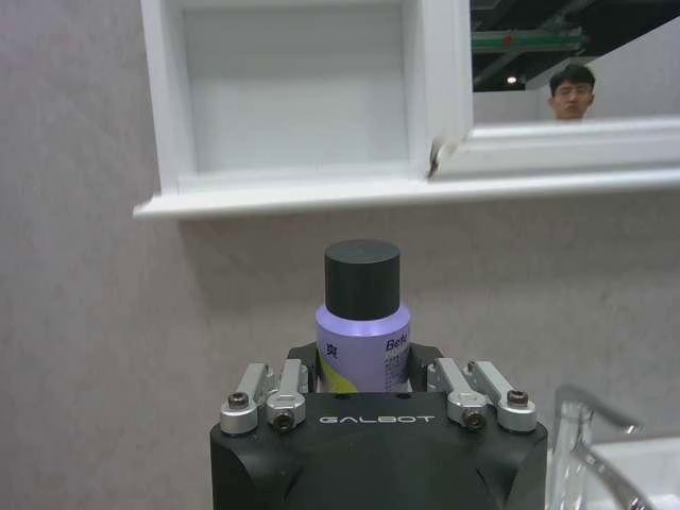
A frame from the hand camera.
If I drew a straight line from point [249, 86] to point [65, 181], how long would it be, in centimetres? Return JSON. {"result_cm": 24.7}
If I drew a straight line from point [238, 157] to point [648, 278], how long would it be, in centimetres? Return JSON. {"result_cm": 56.4}
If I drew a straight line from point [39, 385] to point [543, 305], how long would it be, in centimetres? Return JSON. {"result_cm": 65.6}
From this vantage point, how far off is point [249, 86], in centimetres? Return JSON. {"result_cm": 49.8}
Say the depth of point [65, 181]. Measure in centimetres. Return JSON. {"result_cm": 49.5}
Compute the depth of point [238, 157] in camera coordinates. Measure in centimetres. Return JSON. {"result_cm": 50.6}
